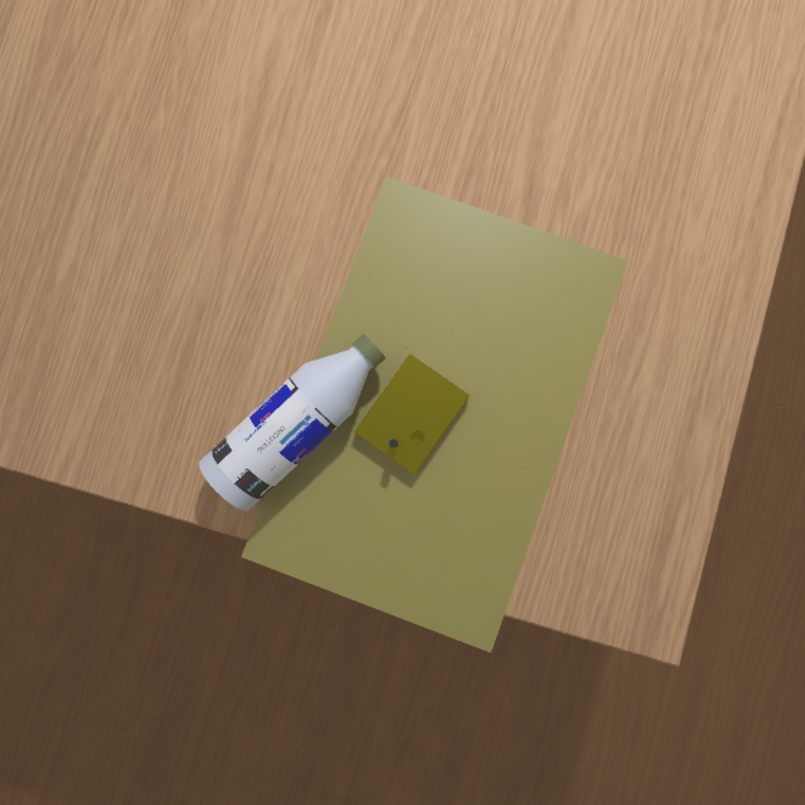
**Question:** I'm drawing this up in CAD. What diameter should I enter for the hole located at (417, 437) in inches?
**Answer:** 0.5 inches

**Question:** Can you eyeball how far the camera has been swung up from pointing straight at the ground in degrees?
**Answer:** 4°

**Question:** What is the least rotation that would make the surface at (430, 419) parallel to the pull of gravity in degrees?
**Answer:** 90°

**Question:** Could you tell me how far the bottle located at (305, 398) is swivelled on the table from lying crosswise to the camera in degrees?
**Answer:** 43°

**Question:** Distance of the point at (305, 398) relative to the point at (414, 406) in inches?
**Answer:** 4.0 inches

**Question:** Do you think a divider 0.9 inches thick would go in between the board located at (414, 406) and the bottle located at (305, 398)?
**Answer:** nope

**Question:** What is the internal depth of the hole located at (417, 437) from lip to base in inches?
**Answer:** 0.3 inches

